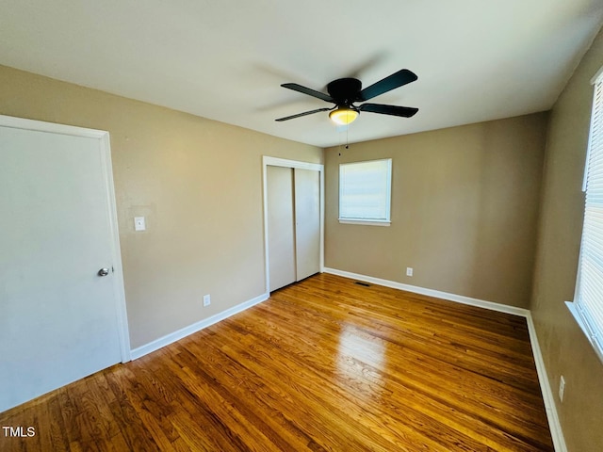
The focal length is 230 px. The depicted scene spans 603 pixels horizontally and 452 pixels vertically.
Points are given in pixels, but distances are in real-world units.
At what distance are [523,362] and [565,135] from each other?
1968 mm

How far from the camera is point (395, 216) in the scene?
3.73 m

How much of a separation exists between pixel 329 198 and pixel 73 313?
12.3ft

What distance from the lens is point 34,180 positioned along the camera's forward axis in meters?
1.71

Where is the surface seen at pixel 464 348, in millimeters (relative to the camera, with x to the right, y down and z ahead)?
(1609, 1210, 2312)

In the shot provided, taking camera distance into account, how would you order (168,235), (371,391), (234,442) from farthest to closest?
(168,235) > (371,391) > (234,442)

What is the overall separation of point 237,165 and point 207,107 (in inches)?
30.6

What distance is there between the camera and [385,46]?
145 cm

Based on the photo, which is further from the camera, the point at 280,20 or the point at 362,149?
the point at 362,149

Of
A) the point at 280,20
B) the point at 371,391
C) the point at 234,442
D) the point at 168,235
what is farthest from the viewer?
the point at 168,235

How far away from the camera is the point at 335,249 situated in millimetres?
4516

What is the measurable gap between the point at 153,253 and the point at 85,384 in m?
1.15

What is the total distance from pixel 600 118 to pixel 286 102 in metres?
2.08

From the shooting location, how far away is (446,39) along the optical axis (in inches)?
54.4

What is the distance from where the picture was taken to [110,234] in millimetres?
2059

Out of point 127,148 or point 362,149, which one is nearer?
point 127,148

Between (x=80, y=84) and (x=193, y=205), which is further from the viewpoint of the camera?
(x=193, y=205)

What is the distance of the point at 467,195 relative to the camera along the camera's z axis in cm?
313

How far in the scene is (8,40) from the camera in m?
1.34

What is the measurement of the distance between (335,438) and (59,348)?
87.1 inches

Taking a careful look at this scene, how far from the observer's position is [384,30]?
131cm

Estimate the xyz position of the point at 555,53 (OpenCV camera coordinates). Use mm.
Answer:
(1637, -1114, 1515)

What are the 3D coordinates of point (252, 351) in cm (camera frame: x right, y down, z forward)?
(-48, 124, 232)
